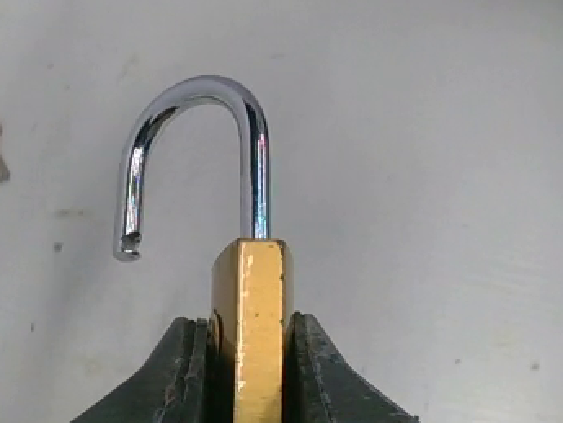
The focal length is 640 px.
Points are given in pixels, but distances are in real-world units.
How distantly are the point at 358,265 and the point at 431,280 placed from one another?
0.098 ft

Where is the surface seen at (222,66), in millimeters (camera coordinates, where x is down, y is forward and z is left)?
(-70, 313, 29)

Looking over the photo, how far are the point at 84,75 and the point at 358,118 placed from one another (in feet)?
0.43

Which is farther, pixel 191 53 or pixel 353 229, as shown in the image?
pixel 191 53

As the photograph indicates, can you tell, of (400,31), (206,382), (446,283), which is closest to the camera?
(206,382)

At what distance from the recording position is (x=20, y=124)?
286 millimetres

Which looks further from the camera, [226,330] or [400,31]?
[400,31]

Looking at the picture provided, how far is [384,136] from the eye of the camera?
0.30 metres

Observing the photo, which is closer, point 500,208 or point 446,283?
point 446,283

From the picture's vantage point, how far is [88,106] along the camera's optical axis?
29.4cm

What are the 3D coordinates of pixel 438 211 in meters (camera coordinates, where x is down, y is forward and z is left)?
(0.000, 0.276, -0.066)

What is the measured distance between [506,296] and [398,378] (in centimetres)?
5.8

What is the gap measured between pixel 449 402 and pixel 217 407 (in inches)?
5.54

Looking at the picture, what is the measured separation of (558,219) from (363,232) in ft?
0.28

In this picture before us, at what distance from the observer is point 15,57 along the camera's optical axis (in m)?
0.31

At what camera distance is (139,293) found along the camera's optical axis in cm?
24.5

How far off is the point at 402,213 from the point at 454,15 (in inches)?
5.11

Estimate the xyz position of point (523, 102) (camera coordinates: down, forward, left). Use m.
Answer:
(-0.052, 0.314, -0.115)

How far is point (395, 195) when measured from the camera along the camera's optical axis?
10.98 inches

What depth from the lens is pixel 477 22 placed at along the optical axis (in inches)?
13.45

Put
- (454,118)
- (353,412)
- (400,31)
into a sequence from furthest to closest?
(400,31), (454,118), (353,412)

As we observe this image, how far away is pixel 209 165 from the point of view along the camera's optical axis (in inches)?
11.06

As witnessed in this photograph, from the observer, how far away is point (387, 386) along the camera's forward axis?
232 millimetres
